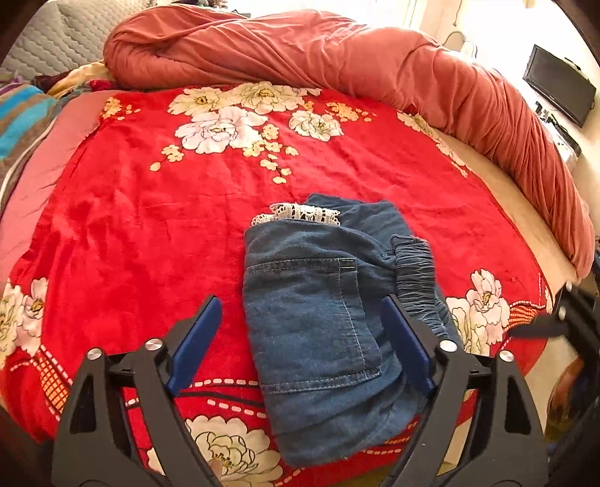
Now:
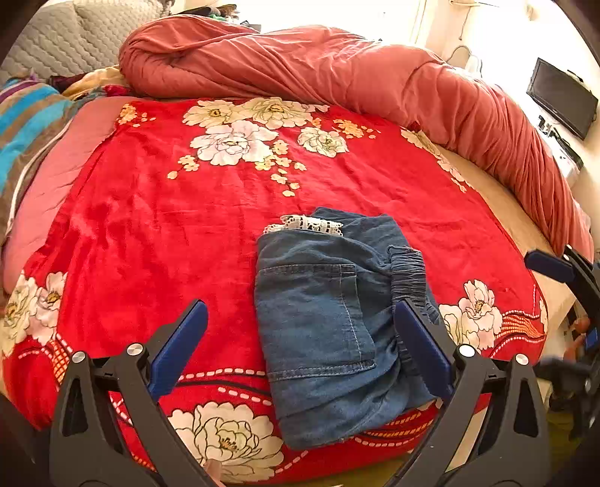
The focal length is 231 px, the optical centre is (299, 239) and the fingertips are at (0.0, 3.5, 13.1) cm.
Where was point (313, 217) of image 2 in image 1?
[306, 205]
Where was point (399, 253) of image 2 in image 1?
[404, 243]
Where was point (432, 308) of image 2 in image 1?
[441, 303]
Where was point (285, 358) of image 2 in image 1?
[278, 369]
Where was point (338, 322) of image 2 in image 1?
[338, 326]
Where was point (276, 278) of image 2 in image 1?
[266, 276]
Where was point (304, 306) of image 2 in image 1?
[298, 308]
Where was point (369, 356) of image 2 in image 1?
[374, 364]
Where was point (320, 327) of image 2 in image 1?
[317, 333]
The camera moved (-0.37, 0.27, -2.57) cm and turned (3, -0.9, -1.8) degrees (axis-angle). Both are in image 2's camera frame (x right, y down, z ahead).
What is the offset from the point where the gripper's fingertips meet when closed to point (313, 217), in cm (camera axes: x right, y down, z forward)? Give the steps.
In image 1: (306, 205)
Lens distortion: small
With the camera's turn undone = (306, 205) rotated by (-3, 0.9, 1.8) degrees = (310, 218)
Shift in x = 310 - 313 = -3 px, too small to triangulate
Depth: about 27.0 cm
Right of the camera = (x - centre x) * depth / focal length = (313 - 299) * 27.0 / 231 = 1.6 cm
Down from the camera = (y - centre y) * depth / focal length = (217 - 239) * 27.0 / 231 = -2.6 cm
From the fingertips = (right, down, depth) - fingertips = (1.6, -2.6, 27.0) - (0.0, 3.5, 13.1) = (1.6, -6.1, 13.9) cm
Between the fingers? no
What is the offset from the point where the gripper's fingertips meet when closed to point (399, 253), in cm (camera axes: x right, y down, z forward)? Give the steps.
In image 1: (404, 243)
Lens distortion: small
With the camera's turn undone = (404, 243) rotated by (-3, 0.9, 1.8) degrees = (408, 259)
Shift in x = 408 - 399 = 9 px, too small to triangulate
Depth: about 20.5 cm
Right of the camera: about 9.6 cm
Down from the camera: about 1.4 cm
From the fingertips = (right, down, depth) - fingertips = (9.6, 1.4, 20.5) - (0.0, 3.5, 13.1) = (9.6, -2.1, 7.4) cm
Between the fingers? no
